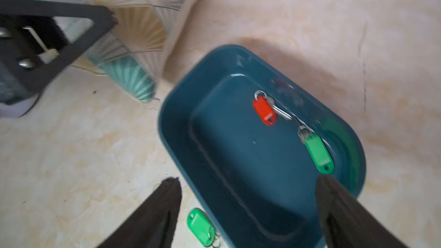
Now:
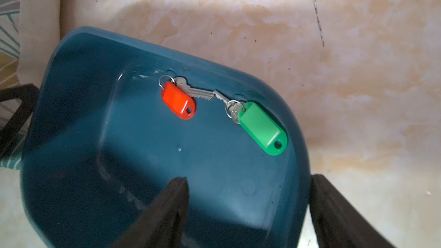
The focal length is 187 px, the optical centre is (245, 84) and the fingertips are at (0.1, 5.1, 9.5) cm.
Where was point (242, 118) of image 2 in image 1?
[307, 141]
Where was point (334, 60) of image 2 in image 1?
[369, 121]
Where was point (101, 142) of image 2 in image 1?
[195, 113]
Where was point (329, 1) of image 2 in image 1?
[374, 88]
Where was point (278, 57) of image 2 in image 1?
[335, 107]
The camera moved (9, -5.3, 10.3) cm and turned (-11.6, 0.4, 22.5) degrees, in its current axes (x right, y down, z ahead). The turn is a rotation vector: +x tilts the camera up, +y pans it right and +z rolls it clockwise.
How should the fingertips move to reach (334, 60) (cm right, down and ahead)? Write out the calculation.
In image 1: (369, 121)
Lens distortion: small
With the camera's turn undone = (369, 121) rotated by (11.6, -0.4, -22.5) degrees = (365, 34)
Disparity in x = 365 - 334 = 31 px
Pixels from centre = 365 - 245 = 120 px
Depth = (focal length * move right - pixels from centre * move ahead) / disparity = (187 * 9 - 120 * 10.3) / 31 = (1683 - 1236) / 31 = 447 / 31 = 14.4 cm
Right of the camera = (x - centre x) * depth / focal length = (334 - 245) * 14.4 / 187 = 6.9 cm
Down from the camera = (y - centre y) * depth / focal length = (60 - 84) * 14.4 / 187 = -1.8 cm
Offset = (right, down, depth) - fingertips = (6.9, -1.8, 14.4) - (0.1, 5.1, 9.5) = (6.8, -6.9, 4.9) cm
Would closing now pinch that exact spot? no
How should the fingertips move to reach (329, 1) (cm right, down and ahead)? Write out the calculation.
In image 1: (374, 88)
Lens distortion: small, but non-square pixels can throw off triangulation
Depth by eye: about 15.5 cm
Right of the camera: about 7.0 cm
Down from the camera: about -6.4 cm
Offset = (right, down, depth) - fingertips = (7.0, -6.4, 15.5) - (0.1, 5.1, 9.5) = (6.9, -11.5, 6.0) cm
Would closing now pinch that exact spot? no
